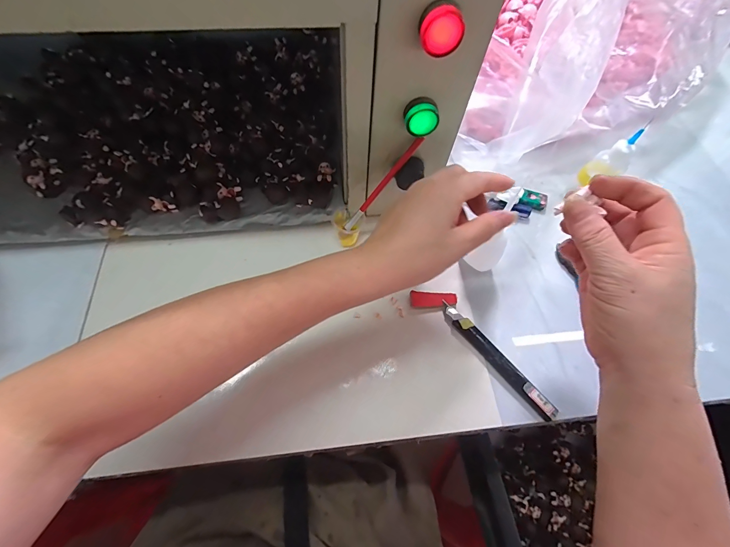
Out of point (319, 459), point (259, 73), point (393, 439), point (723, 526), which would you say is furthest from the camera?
point (259, 73)

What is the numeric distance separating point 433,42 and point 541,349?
11.41 inches

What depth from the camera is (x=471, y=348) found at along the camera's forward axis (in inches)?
13.06

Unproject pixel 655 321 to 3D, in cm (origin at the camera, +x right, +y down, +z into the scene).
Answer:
(17.2, 2.9, 19.5)

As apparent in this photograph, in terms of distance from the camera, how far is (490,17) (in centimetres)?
22.1

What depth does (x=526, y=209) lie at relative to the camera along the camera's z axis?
1.328 feet

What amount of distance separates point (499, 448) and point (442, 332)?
13.63 inches

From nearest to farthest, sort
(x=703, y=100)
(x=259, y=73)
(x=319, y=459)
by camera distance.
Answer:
(x=319, y=459) < (x=259, y=73) < (x=703, y=100)

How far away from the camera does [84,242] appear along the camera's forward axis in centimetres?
36.5

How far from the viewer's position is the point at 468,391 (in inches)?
12.50

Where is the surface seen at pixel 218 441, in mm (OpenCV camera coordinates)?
(-130, 149, 292)

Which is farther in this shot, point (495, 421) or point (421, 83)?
point (495, 421)

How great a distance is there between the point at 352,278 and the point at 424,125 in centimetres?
15.2

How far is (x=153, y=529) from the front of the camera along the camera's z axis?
37.8 centimetres

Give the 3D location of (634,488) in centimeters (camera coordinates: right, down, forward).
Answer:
(16.7, 13.3, 20.4)

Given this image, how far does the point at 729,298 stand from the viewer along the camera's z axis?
376 millimetres

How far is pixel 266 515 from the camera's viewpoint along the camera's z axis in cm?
34.1

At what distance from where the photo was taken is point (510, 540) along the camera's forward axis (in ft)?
1.359

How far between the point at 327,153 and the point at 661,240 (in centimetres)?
34.0

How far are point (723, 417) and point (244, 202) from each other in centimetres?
77.0

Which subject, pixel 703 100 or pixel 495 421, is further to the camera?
pixel 703 100

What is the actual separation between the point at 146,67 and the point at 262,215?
253mm

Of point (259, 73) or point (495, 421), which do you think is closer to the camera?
point (495, 421)
